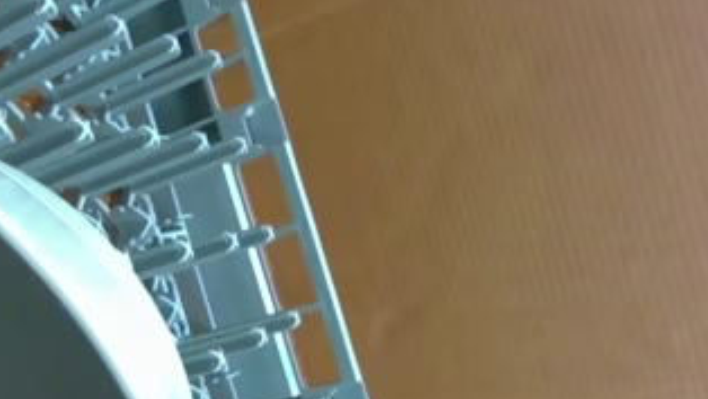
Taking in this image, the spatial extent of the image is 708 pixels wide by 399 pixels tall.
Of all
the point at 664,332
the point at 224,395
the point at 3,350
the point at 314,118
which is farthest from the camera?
the point at 314,118

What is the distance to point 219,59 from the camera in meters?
0.431

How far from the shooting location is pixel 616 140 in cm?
56.2

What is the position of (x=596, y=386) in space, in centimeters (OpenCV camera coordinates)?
(17.4, 13.9, 57.2)

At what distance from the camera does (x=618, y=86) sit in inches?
22.05

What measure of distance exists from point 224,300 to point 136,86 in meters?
0.137

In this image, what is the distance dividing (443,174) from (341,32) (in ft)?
0.450

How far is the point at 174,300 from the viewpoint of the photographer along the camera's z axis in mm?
419

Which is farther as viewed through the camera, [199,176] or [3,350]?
[199,176]

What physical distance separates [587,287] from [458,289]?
89mm

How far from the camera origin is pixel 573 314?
0.573 metres

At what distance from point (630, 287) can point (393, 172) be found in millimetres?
187

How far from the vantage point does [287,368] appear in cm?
44.1

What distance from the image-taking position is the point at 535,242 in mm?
576

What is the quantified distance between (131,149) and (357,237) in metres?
0.288

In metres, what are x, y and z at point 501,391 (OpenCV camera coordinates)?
(0.111, 0.149, 0.586)

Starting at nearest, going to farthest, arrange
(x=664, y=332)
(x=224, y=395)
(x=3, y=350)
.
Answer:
(x=3, y=350) < (x=224, y=395) < (x=664, y=332)

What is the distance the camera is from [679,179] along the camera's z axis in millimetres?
555

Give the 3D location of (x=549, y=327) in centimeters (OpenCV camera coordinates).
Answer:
(14.1, 9.7, 57.6)

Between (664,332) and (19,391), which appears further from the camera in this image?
(664,332)

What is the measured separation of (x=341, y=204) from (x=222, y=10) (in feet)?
0.677

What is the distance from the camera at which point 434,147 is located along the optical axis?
0.589 m
